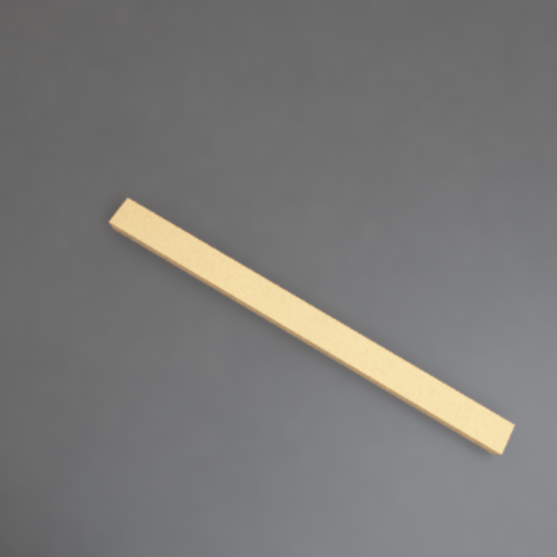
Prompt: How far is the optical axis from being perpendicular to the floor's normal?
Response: 72 deg

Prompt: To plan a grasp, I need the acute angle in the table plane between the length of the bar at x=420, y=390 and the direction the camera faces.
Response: 62 deg

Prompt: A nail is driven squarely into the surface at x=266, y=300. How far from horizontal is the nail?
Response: 90 deg

